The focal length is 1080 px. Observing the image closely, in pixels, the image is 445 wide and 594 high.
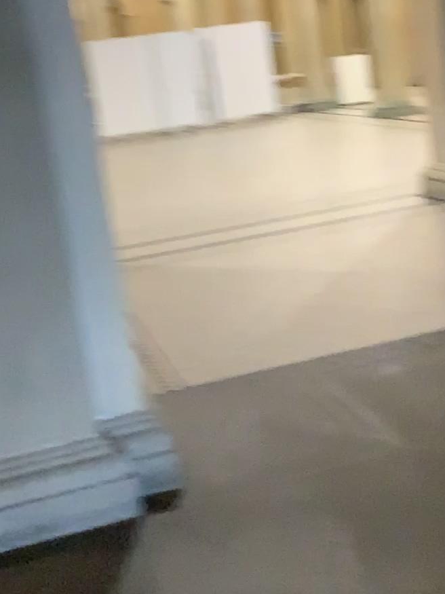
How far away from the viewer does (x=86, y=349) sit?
3871 millimetres

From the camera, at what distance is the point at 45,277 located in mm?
3701

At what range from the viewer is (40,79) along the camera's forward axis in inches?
141

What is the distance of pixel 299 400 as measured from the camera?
15.4ft

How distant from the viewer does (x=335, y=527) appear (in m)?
3.48

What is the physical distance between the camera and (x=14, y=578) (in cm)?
349

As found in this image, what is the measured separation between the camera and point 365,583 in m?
3.10

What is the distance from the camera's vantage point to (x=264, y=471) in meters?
4.03

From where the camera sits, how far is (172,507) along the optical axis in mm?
3841
